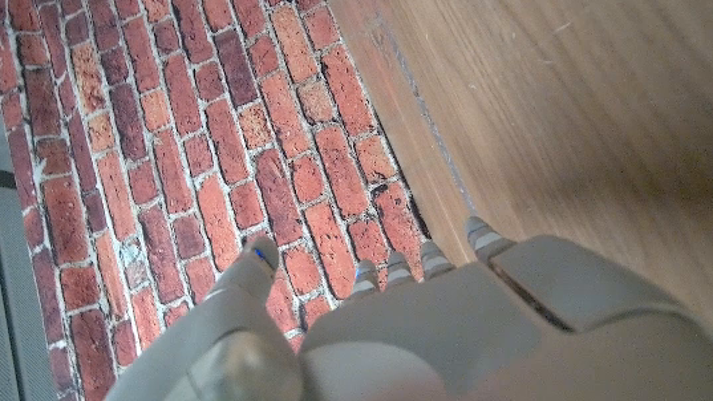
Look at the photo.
quick q: the surface at (76, 65) under 50 centimetres from the cam? Answer in JSON. Answer: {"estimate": false}
Tell me the distance between the camera and the surface at (199, 213). Measure in cm. Answer in JSON. Answer: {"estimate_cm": 61.1}
closest to cam between the surface at (669, 231) and the surface at (369, 104)? Answer in JSON. Answer: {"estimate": "surface at (669, 231)"}
